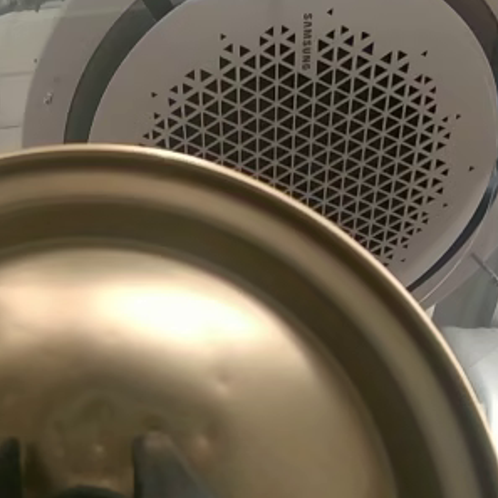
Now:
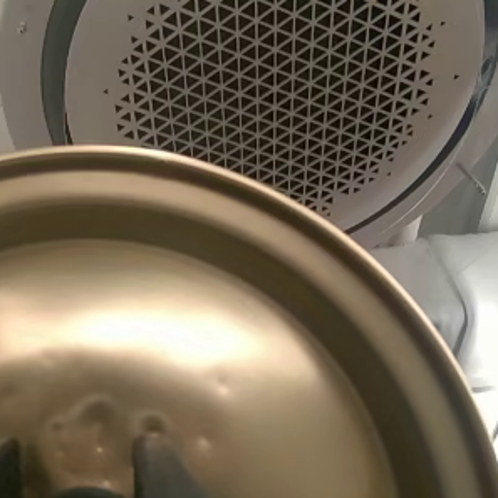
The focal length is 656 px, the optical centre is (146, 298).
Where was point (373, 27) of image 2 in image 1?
[390, 116]
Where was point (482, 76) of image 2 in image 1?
[497, 169]
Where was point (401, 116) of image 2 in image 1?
[416, 203]
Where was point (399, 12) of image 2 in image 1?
[416, 103]
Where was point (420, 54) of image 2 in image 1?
[435, 144]
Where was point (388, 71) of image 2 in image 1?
[404, 159]
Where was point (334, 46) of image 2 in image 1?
[351, 132]
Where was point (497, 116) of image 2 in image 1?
out of view
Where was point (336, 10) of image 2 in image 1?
[354, 98]
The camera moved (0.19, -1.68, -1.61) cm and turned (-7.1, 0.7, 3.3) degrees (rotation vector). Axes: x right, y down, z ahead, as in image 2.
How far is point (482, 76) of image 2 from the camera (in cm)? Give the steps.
Same point in image 1: (497, 169)
Lens distortion: too large to triangulate
Depth ≈ 120.2 cm
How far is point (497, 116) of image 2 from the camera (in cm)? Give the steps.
Same point in image 1: out of view, so can't triangulate
Depth ≈ 127.4 cm
